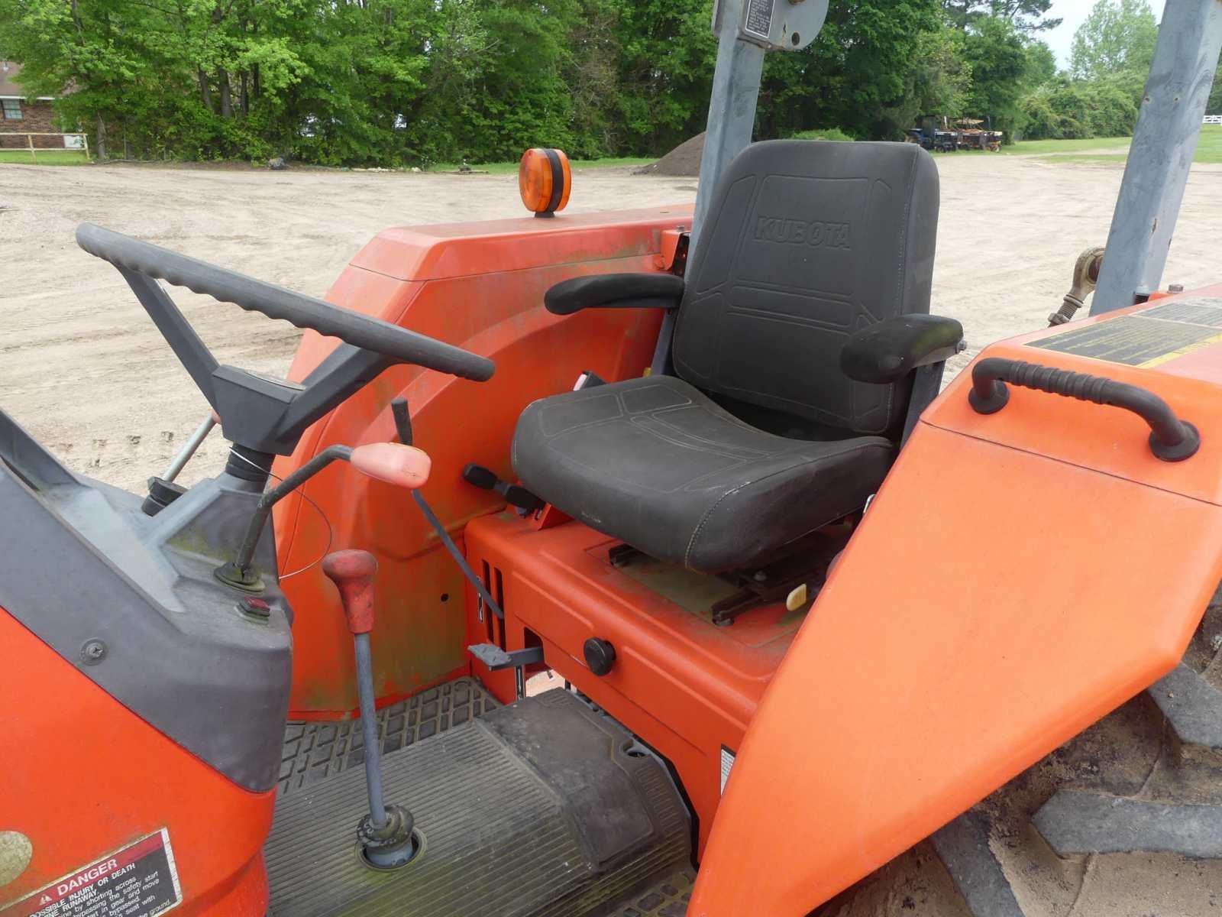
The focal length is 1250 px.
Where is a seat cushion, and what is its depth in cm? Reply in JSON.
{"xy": [690, 471], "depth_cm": 167.8}
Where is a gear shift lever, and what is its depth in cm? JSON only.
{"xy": [360, 617], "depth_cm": 130.5}
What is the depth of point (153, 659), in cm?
110.9
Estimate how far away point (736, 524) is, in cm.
154.0
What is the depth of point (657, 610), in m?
1.711
